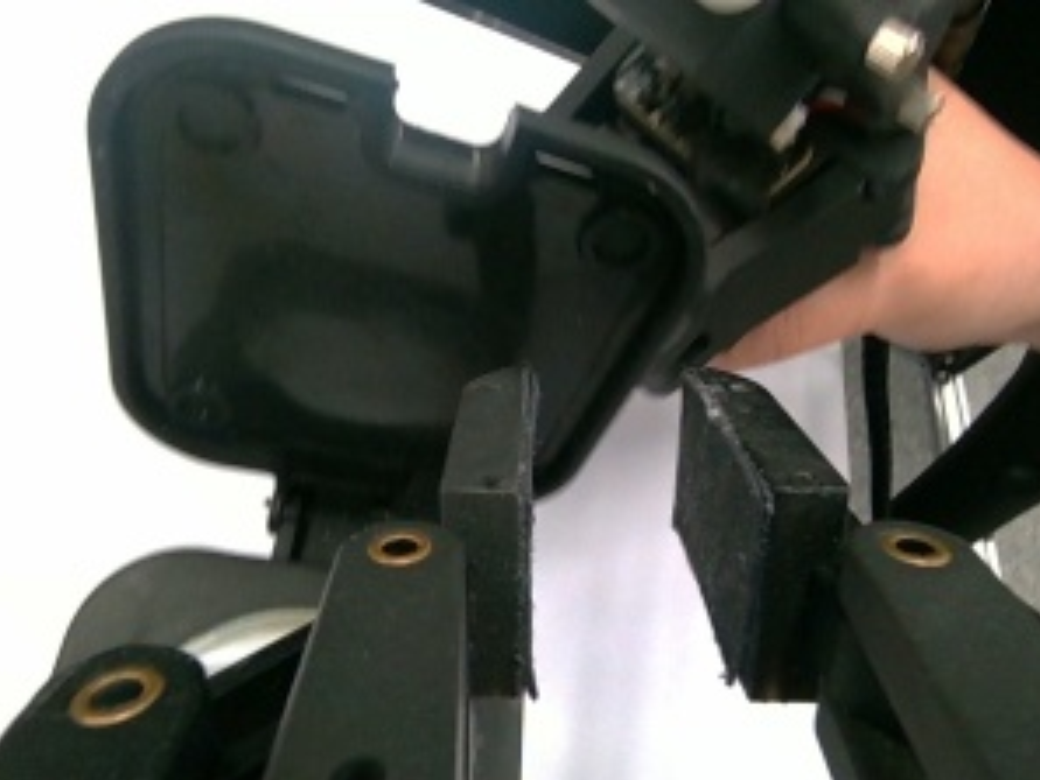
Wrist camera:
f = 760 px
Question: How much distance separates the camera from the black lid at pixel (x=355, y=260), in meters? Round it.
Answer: The depth is 0.10 m.

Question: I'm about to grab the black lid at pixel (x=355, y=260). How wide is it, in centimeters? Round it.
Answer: 7 cm wide.

